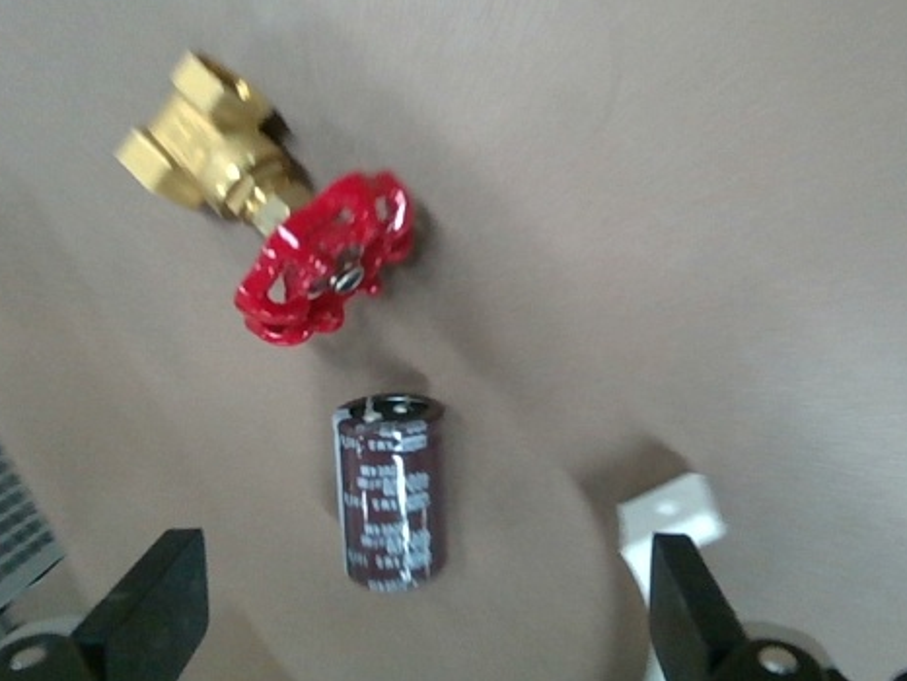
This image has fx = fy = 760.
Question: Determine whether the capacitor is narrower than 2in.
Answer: yes

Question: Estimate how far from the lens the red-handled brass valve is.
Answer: Approximately 7.2in.

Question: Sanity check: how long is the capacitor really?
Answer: Maybe 2.1in.

